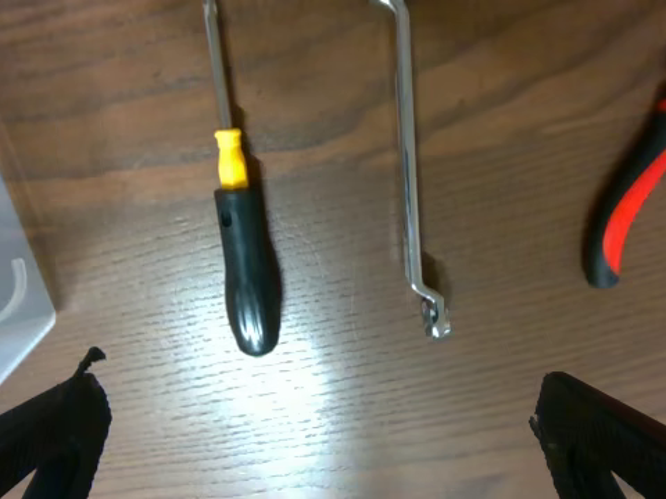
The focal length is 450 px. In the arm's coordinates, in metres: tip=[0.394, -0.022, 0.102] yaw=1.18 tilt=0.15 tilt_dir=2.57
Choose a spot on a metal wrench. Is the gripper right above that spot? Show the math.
Metal wrench: pixel (437, 325)
Spot straight below the gripper: (312, 255)
Offset right in the picture ~ 0.054 m
Offset up in the picture ~ -0.026 m
Picture right, in the arm's axes = (cos(yaw), sin(yaw)) = (cos(1.18), sin(1.18)) = (0.381, 0.925)
Picture up, in the arm's axes = (-sin(yaw), cos(yaw)) = (-0.925, 0.381)
Move = offset right * picture right + offset up * picture up = 0.054 * (0.381, 0.925) + (-0.026) * (-0.925, 0.381) = (0.045, 0.040) m
New position = tip + move = (0.394, -0.022) + (0.045, 0.040) = (0.439, 0.018) m
Length of the move = sqrt(0.045**2 + 0.040**2) = 0.060 m
Lined up (within 0.02 m)? 0.060 >= 0.02, so no
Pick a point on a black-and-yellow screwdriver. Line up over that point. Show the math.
Black-and-yellow screwdriver: pixel (249, 255)
Spot straight below the gripper: (312, 255)
Offset right in the picture ~ -0.027 m
Offset up in the picture ~ 0.005 m
Picture right, in the arm's axes = (cos(yaw), sin(yaw)) = (cos(1.18), sin(1.18)) = (0.381, 0.925)
Picture up, in the arm's axes = (-sin(yaw), cos(yaw)) = (-0.925, 0.381)
Move = offset right * picture right + offset up * picture up = -0.027 * (0.381, 0.925) + 0.005 * (-0.925, 0.381) = (-0.015, -0.023) m
New position = tip + move = (0.394, -0.022) + (-0.015, -0.023) = (0.379, -0.045) m
Length of the move = sqrt((-0.015)**2 + (-0.023)**2) = 0.027 m
Lined up already (within 0.02 m)? 0.027 >= 0.02, so no
